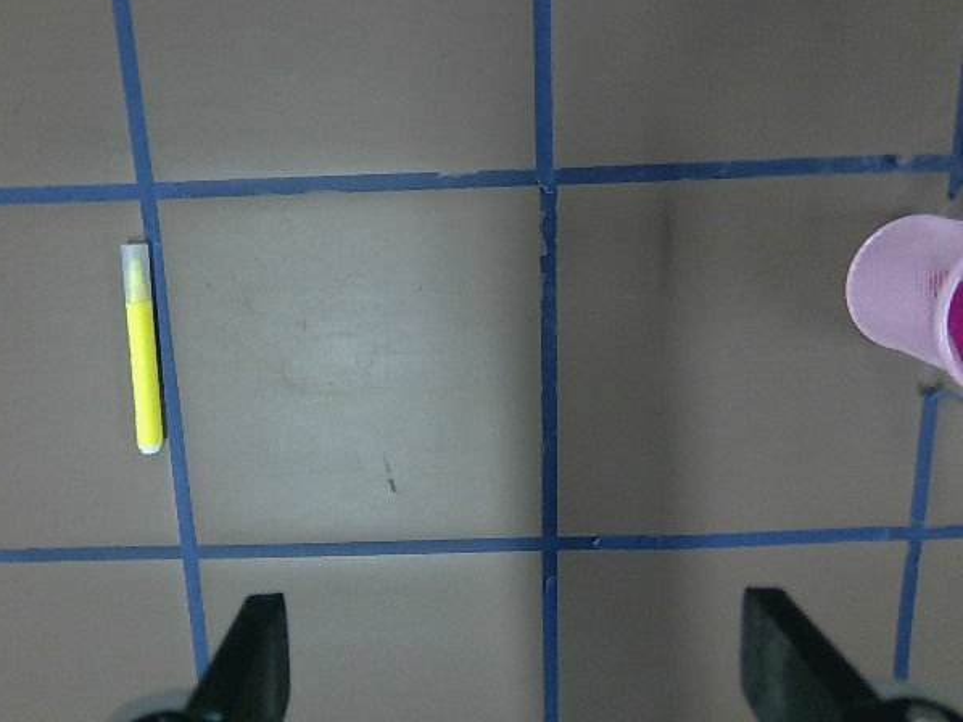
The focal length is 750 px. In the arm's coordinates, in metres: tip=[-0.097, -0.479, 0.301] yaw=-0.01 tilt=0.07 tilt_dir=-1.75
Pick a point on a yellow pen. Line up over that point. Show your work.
Yellow pen: at (134, 253)
Going straight down, the gripper lands at: (481, 338)
Offset right in the picture ≈ -0.210 m
Offset up in the picture ≈ 0.059 m
Picture right, in the arm's axes = (cos(yaw), sin(yaw)) = (cos(-0.01), sin(-0.01)) = (1.000, -0.010)
Picture up, in the arm's axes = (-sin(yaw), cos(yaw)) = (0.010, 1.000)
Move = offset right · picture right + offset up · picture up = -0.210 · (1.000, -0.010) + 0.059 · (0.010, 1.000) = (-0.209, 0.061) m
Goal = tip + move = (-0.097, -0.479) + (-0.209, 0.061) = (-0.306, -0.418) m
Length of the move = √((-0.209)² + 0.061²) = 0.218 m
Lined up before moving (within 0.02 m)? 0.218 ≥ 0.02, so no
